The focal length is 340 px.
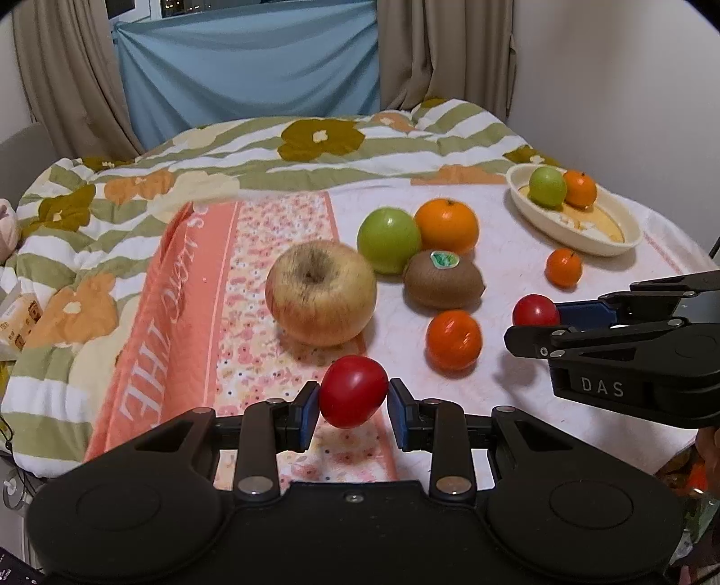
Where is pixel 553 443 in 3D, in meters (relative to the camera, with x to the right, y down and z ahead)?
(0.055, 0.036, 0.076)

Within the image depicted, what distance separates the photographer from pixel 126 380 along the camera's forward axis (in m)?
0.15

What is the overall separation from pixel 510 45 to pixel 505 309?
150.7 cm

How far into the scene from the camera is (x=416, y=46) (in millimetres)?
954

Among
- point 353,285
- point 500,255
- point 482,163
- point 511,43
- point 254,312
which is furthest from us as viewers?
point 511,43

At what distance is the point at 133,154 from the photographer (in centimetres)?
110.3

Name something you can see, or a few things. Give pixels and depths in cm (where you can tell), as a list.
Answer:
- big yellow apple (321, 292): 19.6 cm
- floral cloth (270, 252)
- mandarin (453, 338): 20.4 cm
- green apple (389, 241): 26.0 cm
- red tomato (353, 392): 13.8 cm
- dish (599, 241): 27.2 cm

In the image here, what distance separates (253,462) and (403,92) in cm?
145.3

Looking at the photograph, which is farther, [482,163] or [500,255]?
[482,163]

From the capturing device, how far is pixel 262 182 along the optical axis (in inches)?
30.08

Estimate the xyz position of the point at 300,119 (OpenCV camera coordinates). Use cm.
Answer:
(-18.3, -64.8, 98.0)

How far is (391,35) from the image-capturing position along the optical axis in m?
0.97

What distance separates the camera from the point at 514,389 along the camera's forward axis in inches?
8.17

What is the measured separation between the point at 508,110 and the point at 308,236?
151.3 centimetres

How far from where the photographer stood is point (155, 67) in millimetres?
961

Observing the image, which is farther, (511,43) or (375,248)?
(511,43)

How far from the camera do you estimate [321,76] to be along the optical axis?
1221 millimetres

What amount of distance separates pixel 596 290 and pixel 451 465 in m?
0.31
